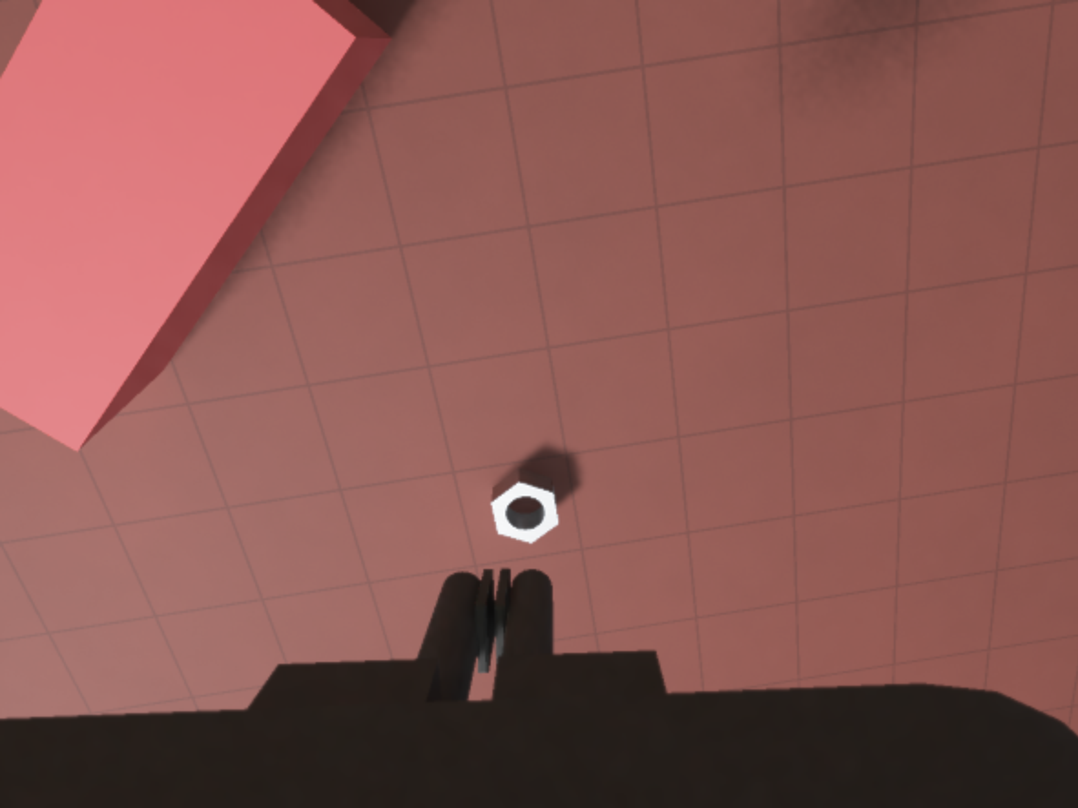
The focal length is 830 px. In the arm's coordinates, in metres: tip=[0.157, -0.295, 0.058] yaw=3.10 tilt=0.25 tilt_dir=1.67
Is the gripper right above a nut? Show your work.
Nut: at (518, 520)
Going straight down, the gripper lands at: (505, 379)
Error right in the picture ≈ 0.002 m
Error up in the picture ≈ -0.038 m
Picture right, in the arm's axes = (cos(yaw), sin(yaw)) = (cos(3.10), sin(3.10)) = (-0.999, 0.042)
Picture up, in the arm's axes = (-sin(yaw), cos(yaw)) = (-0.042, -0.999)
Move = error right · picture right + error up · picture up = 0.002 · (-0.999, 0.042) + (-0.038) · (-0.042, -0.999) = (0.000, 0.038) m
Target = tip + move = (0.157, -0.295) + (0.000, 0.038) = (0.157, -0.257) m
Length of the move = √(0.000² + 0.038²) = 0.038 m
Lined up (within 0.02 m)? 0.038 ≥ 0.02, so no
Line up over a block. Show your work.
Block: at (148, 179)
Going straight down, the gripper lands at: (505, 379)
Error right in the picture ≈ -0.057 m
Error up in the picture ≈ 0.057 m
Picture right, in the arm's axes = (cos(yaw), sin(yaw)) = (cos(3.10), sin(3.10)) = (-0.999, 0.042)
Picture up, in the arm's axes = (-sin(yaw), cos(yaw)) = (-0.042, -0.999)
Move = error right · picture right + error up · picture up = -0.057 · (-0.999, 0.042) + 0.057 · (-0.042, -0.999) = (0.055, -0.059) m
Target = tip + move = (0.157, -0.295) + (0.055, -0.059) = (0.212, -0.354) m
Length of the move = √(0.055² + (-0.059)²) = 0.081 m
Lined up already (within 0.02 m)? 0.081 ≥ 0.02, so no
